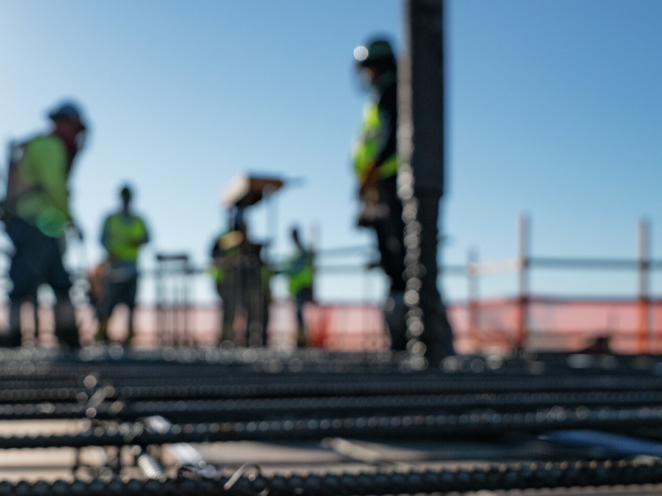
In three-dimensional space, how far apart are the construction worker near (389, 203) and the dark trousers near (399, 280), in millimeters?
407
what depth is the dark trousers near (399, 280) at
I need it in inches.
178.1
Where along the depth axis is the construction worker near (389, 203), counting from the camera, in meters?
4.438
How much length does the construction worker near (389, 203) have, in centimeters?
163.1
